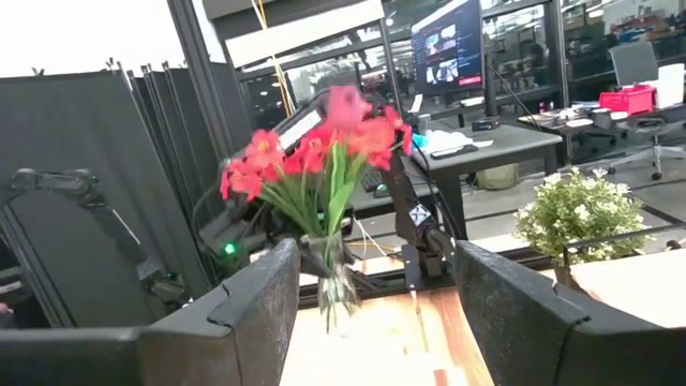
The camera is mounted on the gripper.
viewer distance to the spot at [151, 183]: 232 centimetres
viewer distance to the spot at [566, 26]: 332 centimetres
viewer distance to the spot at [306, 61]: 345 centimetres
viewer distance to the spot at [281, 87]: 338 centimetres
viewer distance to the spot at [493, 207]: 310 centimetres
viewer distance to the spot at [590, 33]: 330 centimetres
